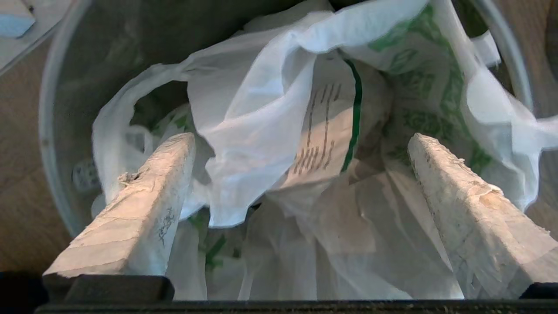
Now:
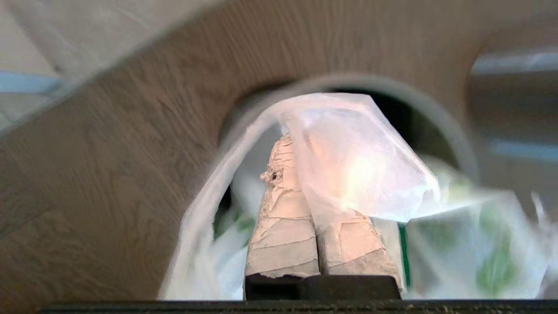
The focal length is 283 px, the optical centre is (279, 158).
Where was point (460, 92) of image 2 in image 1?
[544, 19]
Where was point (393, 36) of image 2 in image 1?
out of view
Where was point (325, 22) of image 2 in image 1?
out of view
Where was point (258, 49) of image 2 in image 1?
out of view
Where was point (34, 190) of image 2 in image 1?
[23, 144]
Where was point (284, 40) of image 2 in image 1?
out of view
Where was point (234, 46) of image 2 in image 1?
out of view
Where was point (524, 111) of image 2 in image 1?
out of view
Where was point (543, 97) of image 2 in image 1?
out of view
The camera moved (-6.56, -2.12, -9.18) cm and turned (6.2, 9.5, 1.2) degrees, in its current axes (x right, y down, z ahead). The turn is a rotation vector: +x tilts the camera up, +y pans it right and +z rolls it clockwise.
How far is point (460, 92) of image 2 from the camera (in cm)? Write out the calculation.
In image 1: (544, 19)
Lens distortion: small
Corrected for the turn = (544, 19) rotated by (-6.2, -9.5, -1.2) degrees = (457, 65)
Shift in y = 65 - 92 = -27 px
Pixels from centre = 65 - 158 = -93 px
Depth = (focal length * move down - pixels from centre * move ahead) / shift = (283 * (-2.12) - (-93) * (-9.18)) / (-27) = (-599.96 - 853.74) / (-27) = -1453.7 / (-27) = 53.8 cm
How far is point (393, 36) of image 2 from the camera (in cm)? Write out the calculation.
In image 1: out of view, so can't triangulate
Estimated depth: about 50.2 cm
